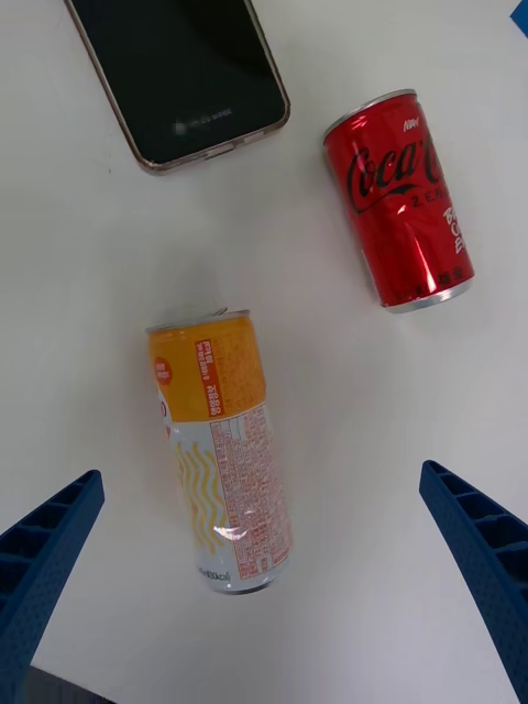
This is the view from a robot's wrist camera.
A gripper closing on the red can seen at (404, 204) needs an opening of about 2.0 inches.
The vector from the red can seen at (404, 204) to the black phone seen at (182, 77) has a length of 4.7 inches.
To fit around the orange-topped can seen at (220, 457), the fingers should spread 1.7 inches.
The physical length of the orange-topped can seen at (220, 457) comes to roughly 5.0 inches.
